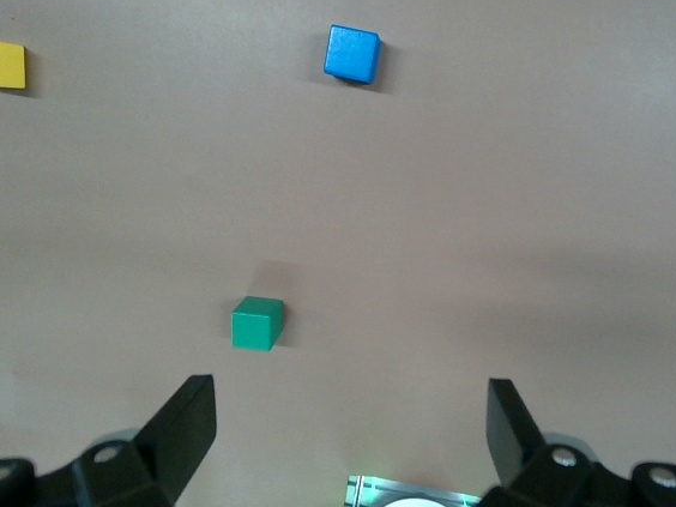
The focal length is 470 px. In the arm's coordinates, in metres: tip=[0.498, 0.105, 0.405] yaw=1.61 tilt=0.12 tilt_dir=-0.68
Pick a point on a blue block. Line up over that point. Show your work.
Blue block: at (352, 48)
Spot straight below the gripper: (401, 200)
Error right in the picture ≈ -0.046 m
Error up in the picture ≈ 0.169 m
Picture right, in the arm's axes = (cos(yaw), sin(yaw)) = (cos(1.61), sin(1.61)) = (-0.039, 0.999)
Picture up, in the arm's axes = (-sin(yaw), cos(yaw)) = (-0.999, -0.039)
Move = error right × picture right + error up × picture up = -0.046 × (-0.039, 0.999) + 0.169 × (-0.999, -0.039) = (-0.167, -0.053) m
Target = tip + move = (0.498, 0.105) + (-0.167, -0.053) = (0.331, 0.052) m
Distance to move = √((-0.167)² + (-0.053)²) = 0.175 m
Lined up before moving (within 0.02 m)? 0.175 ≥ 0.02, so no
